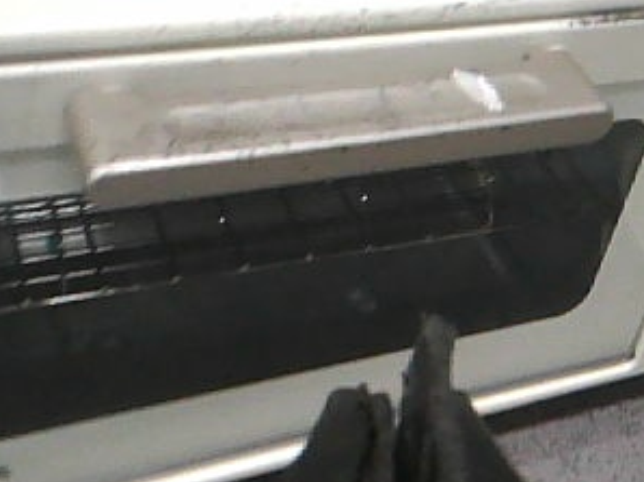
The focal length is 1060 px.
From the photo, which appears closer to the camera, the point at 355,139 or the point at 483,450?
the point at 483,450

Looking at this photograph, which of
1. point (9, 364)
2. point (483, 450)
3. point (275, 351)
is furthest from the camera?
point (275, 351)

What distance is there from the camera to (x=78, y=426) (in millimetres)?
325

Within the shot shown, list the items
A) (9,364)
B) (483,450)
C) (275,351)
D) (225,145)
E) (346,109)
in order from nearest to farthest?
(483,450) < (225,145) < (346,109) < (9,364) < (275,351)

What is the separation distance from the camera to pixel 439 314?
1.152 feet

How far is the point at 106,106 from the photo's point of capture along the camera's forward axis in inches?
9.39

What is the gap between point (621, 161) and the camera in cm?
33.8

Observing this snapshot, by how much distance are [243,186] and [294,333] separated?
0.330ft

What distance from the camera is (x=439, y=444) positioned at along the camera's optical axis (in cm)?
10.4

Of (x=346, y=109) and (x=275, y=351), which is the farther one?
(x=275, y=351)

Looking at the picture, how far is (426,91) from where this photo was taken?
268 mm

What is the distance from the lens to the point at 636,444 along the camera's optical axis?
422 millimetres

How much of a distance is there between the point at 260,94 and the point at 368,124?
27 millimetres

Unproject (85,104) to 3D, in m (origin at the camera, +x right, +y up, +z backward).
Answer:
(-0.052, 0.030, -0.239)

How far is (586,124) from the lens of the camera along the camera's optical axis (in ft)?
0.904

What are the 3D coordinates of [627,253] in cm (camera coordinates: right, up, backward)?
(10.9, -0.5, -37.1)

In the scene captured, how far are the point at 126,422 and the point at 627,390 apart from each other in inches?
8.67

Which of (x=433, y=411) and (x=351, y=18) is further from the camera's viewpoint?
(x=351, y=18)

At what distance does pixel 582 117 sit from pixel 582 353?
0.151m

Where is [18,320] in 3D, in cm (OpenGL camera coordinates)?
(-7.9, -2.1, -28.7)

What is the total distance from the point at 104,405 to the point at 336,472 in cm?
23.1

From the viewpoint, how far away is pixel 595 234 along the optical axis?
357mm
